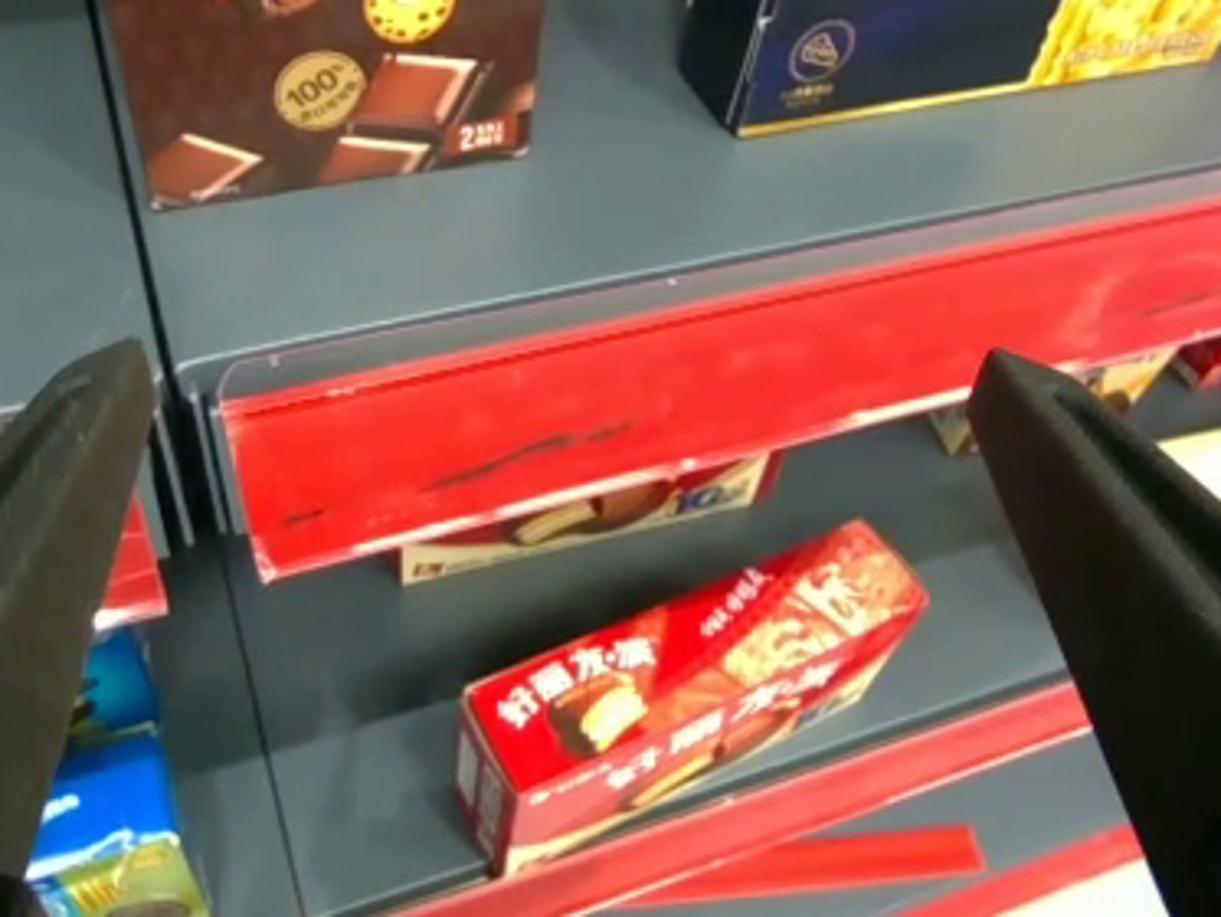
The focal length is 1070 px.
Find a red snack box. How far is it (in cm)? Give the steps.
Pixel: (597, 725)
Endpoints: (458, 794), (924, 594)
Size in the image = √((924 − 458)² + (794 − 594)²) = 507 px
Physical size ≈ 24.1 cm
Distance from the camera = focal length × physical size ÷ size in the image = 1070 × 24.1 ÷ 507 = 50.9 cm
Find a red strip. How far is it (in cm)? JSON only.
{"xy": [937, 859], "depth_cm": 72.8}
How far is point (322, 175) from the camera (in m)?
0.221
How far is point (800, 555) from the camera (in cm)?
52.0
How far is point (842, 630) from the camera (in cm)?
49.6
